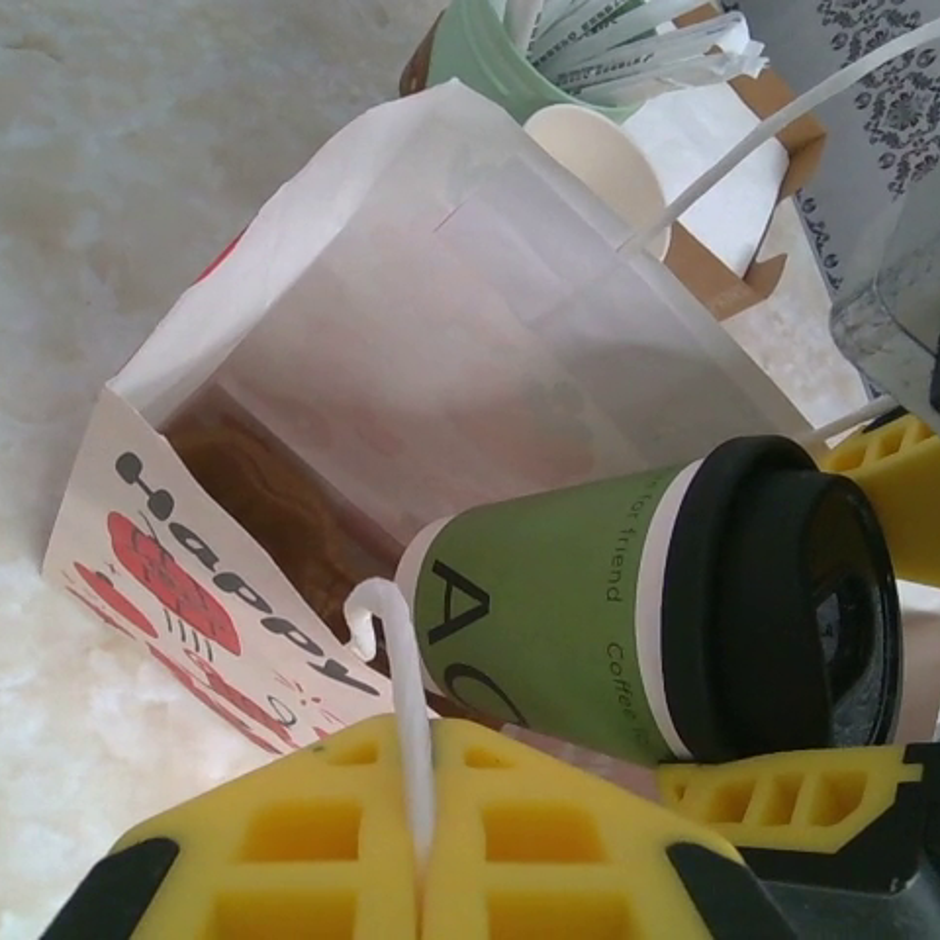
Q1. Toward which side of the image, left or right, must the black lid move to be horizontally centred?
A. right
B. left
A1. B.

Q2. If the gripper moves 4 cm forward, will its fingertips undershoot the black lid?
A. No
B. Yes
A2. B.

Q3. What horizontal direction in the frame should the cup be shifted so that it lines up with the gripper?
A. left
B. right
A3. A.

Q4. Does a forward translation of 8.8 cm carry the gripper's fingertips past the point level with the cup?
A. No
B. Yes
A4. B.

